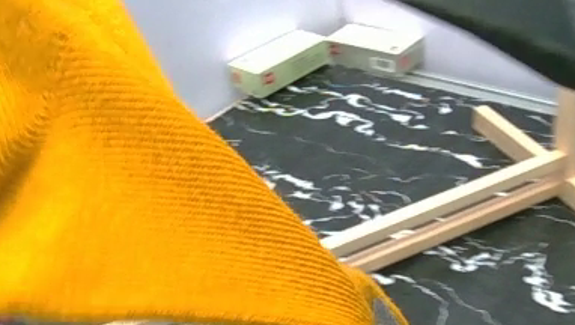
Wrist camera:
Not the pixel distance, the real one: how far is point (334,54) from point (113,161), in cm? Round it. Return JSON.
Answer: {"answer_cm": 78}
I'd like to know which is nearer the camera: point (404,161) or point (113,161). Return JSON.
Answer: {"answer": "point (113,161)"}
Estimate depth: point (98,170). Use cm. Round it. Return JSON.
Answer: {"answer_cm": 10}
Which has the lower depth value, point (56,109) or point (334,54)? Return JSON.
Answer: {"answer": "point (56,109)"}
